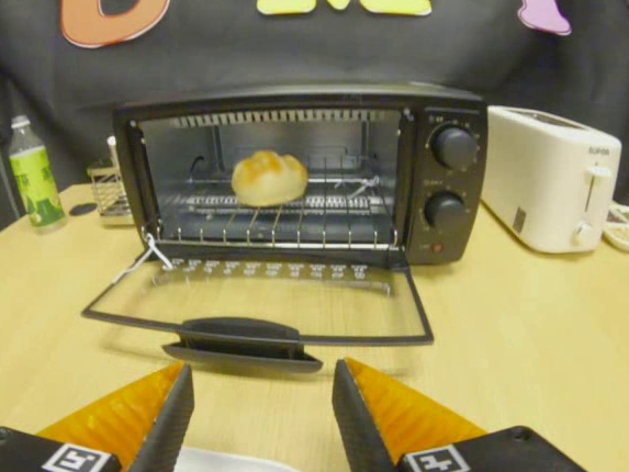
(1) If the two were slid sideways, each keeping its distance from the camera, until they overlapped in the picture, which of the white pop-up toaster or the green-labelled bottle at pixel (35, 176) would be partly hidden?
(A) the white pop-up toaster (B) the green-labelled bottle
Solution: B
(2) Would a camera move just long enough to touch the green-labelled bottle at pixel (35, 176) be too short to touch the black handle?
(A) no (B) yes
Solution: A
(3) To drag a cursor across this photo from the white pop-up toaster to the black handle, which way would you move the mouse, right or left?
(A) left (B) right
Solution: A
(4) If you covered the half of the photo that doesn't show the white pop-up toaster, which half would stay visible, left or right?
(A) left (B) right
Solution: B
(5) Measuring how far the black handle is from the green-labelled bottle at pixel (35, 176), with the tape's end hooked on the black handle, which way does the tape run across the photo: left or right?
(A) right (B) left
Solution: B
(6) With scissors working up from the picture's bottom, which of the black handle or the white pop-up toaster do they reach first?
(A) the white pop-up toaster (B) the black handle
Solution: B
